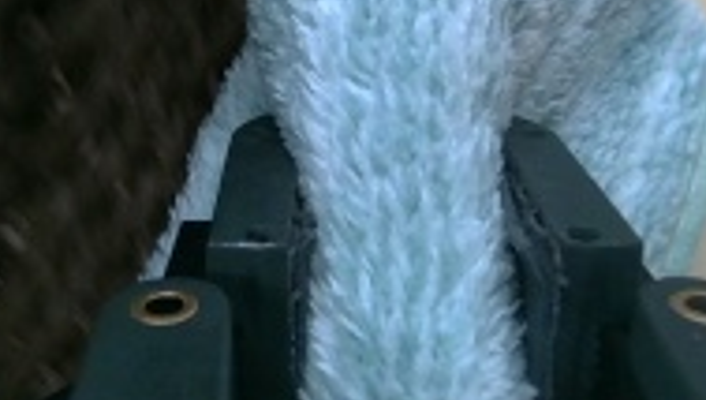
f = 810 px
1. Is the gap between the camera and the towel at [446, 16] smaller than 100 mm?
yes
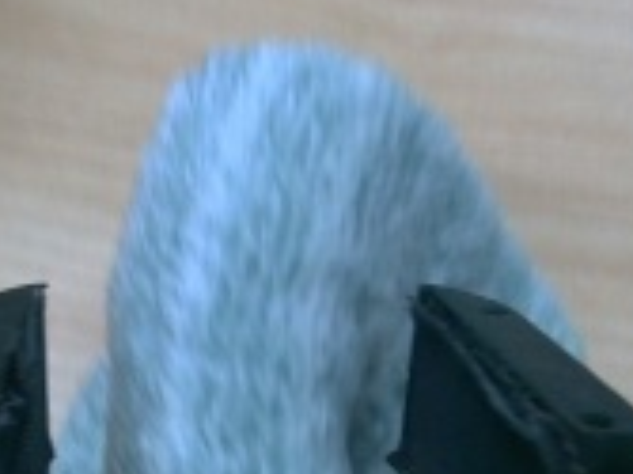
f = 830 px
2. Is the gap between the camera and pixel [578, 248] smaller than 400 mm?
yes
